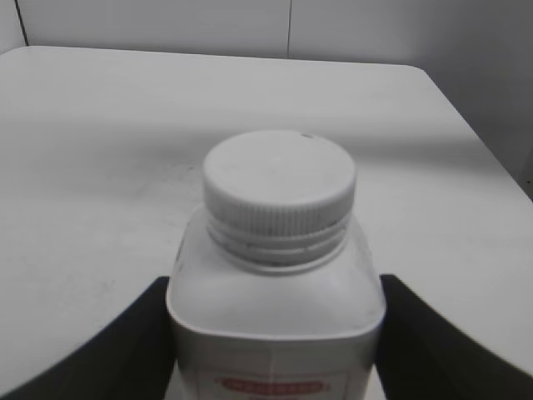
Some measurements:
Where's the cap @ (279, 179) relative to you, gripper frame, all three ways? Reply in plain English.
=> Travel 0.0 centimetres right, 4.4 centimetres up and 1.2 centimetres back.
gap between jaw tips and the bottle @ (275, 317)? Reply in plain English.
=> The gap is 2.7 centimetres.
